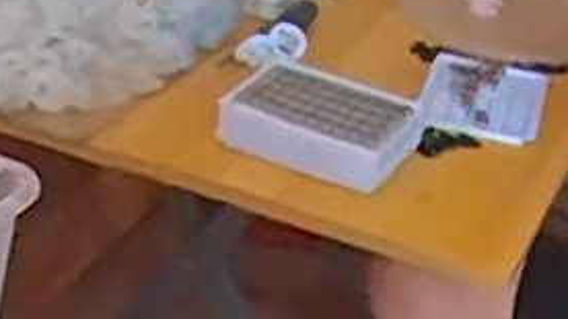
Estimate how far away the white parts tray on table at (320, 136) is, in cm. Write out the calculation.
Edges: (227, 93), (409, 155)
True size ≈ 14.3 cm
Size in pixels = √((409 - 227)² + (155 - 93)²) = 192 px
Focal length ≈ 1200 px
Distance = focal length · true size / size in pixels = 1200 · 14.3 / 192 = 89.4 cm
